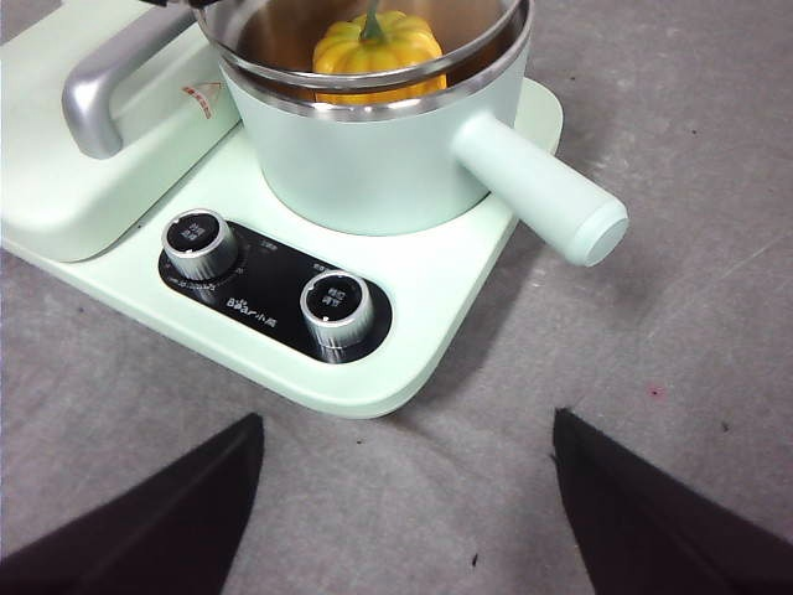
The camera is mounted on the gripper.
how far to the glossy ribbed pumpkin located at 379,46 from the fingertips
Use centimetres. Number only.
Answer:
25.2
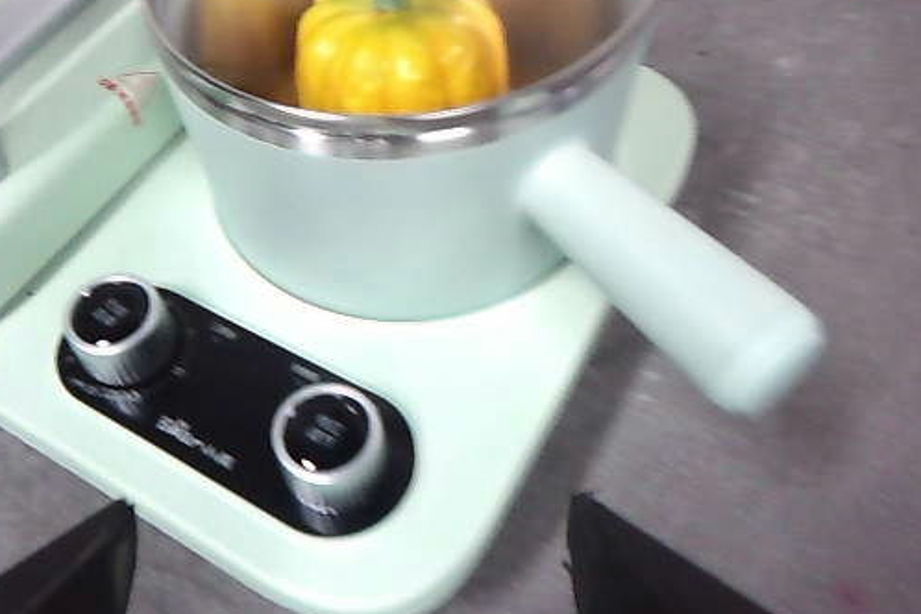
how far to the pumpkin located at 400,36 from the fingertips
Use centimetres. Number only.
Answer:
21.3
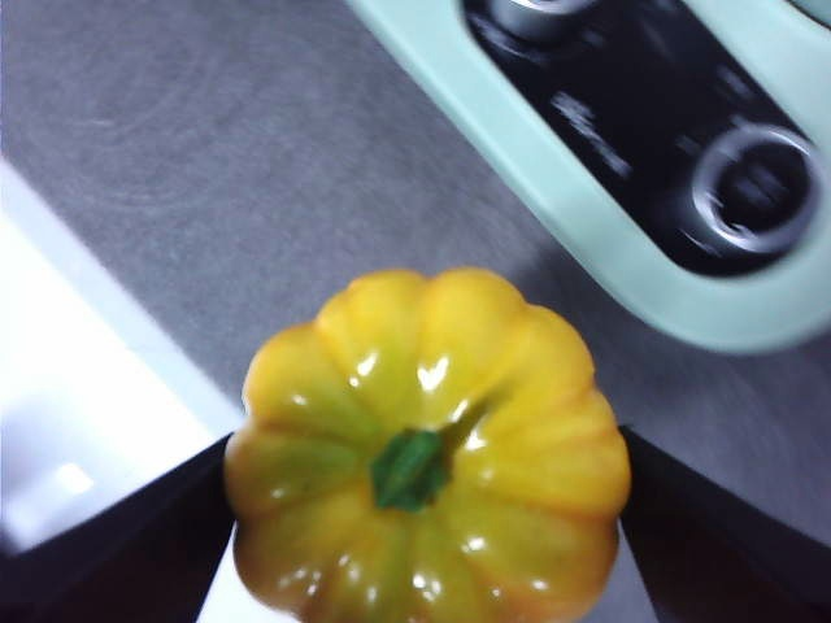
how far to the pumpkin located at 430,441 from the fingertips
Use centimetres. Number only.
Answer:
3.3
